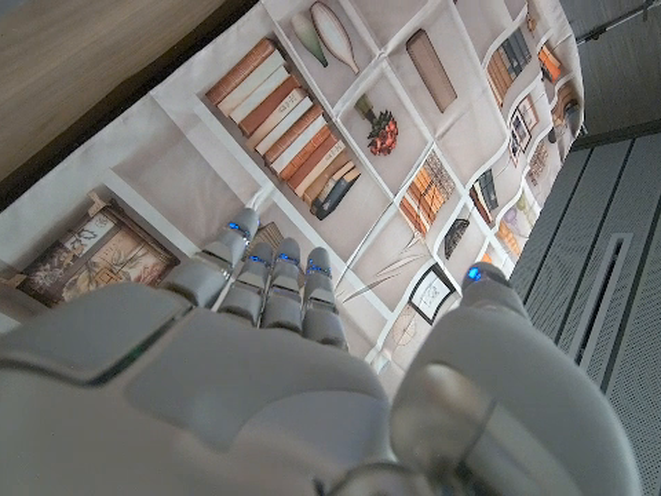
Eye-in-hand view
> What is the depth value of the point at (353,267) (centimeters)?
58.0 centimeters
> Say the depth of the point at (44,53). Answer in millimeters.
262 millimeters
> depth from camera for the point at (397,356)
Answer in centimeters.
63.7 centimeters
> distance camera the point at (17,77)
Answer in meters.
0.258 meters
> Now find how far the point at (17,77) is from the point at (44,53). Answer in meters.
0.028 meters
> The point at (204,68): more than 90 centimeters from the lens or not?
Nope
